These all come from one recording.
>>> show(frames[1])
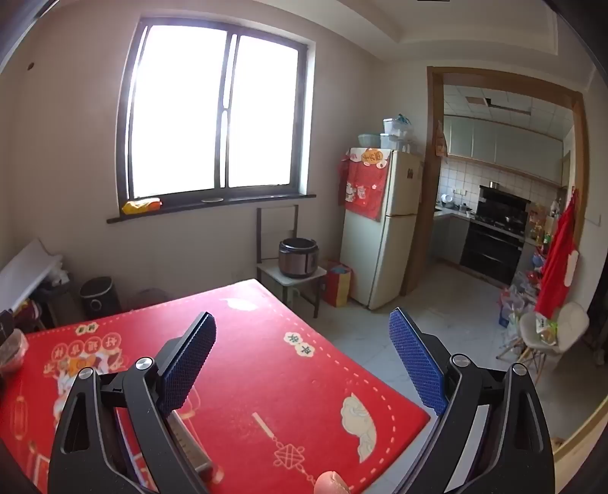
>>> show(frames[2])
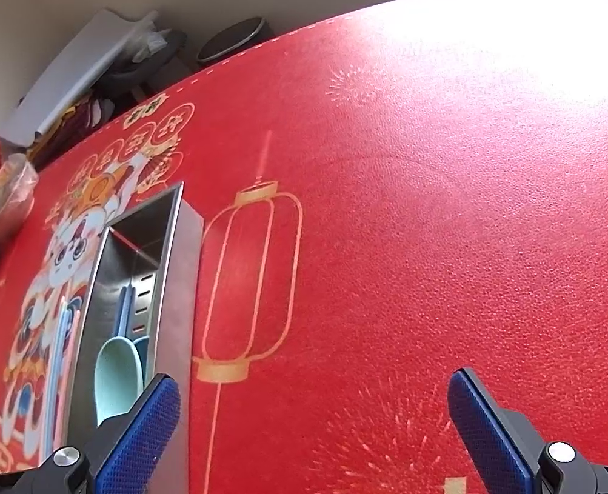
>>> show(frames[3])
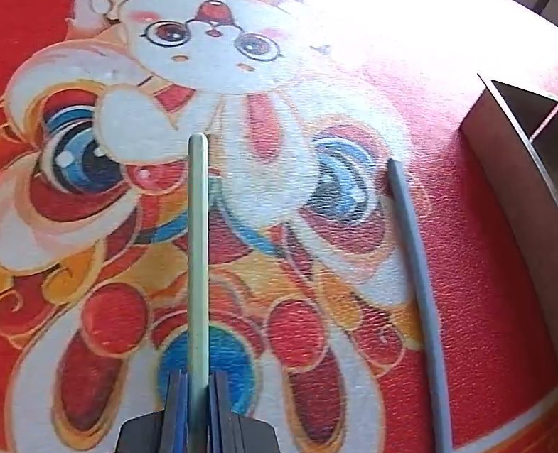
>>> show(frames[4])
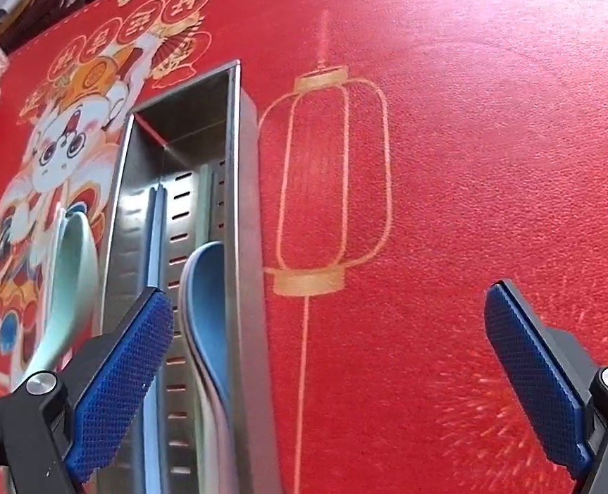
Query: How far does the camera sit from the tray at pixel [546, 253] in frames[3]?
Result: 0.20 meters
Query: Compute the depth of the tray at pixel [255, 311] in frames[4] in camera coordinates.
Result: 0.21 meters
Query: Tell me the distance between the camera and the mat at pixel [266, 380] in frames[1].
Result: 0.49 meters
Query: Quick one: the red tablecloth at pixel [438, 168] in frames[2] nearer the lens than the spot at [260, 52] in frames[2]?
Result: yes
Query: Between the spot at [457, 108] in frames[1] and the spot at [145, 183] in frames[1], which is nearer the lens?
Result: the spot at [145, 183] in frames[1]
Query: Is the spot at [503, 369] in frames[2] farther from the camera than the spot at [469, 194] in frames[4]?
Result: no
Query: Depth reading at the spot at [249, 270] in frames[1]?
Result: 1.77 meters
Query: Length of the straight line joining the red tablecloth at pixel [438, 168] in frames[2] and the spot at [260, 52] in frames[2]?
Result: 0.36 meters
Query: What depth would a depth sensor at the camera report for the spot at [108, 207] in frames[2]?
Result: 0.41 meters
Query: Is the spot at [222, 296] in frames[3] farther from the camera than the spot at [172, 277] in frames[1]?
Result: no
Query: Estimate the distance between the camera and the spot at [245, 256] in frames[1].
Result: 1.70 meters
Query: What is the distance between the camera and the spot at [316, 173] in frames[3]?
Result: 0.20 meters
